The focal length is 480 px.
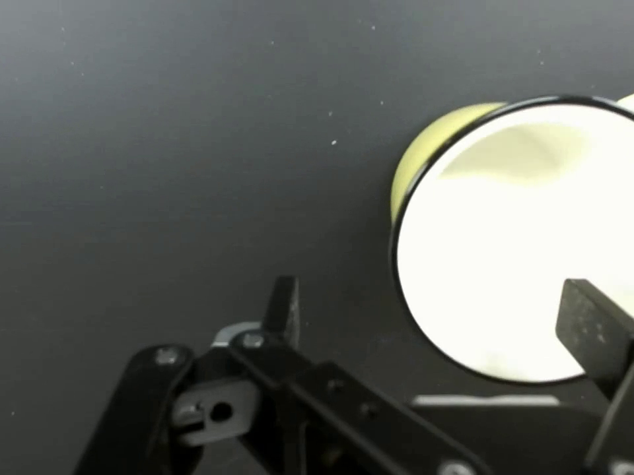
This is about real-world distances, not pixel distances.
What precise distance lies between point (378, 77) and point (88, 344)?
8.13 inches

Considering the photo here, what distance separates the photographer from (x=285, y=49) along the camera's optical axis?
215 mm

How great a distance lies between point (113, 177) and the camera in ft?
0.79

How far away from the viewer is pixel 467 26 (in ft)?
0.68

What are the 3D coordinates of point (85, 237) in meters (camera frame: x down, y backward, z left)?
(0.000, -0.250, 0.116)

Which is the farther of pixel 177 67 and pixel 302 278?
pixel 302 278

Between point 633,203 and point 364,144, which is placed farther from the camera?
point 364,144

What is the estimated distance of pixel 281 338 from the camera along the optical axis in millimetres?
121

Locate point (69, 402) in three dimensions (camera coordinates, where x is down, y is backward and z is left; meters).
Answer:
(0.094, -0.282, 0.140)

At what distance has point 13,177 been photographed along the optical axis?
9.55 inches

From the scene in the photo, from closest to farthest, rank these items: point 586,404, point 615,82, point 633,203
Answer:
point 633,203 → point 615,82 → point 586,404

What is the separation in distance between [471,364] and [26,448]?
0.897 ft

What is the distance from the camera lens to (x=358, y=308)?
9.90 inches

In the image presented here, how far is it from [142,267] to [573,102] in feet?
0.68

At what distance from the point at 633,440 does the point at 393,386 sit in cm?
19.7

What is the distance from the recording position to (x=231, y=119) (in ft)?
0.74

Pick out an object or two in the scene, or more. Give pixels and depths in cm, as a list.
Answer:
- cup (529, 231): 21.6 cm

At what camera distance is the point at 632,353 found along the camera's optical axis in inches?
4.69
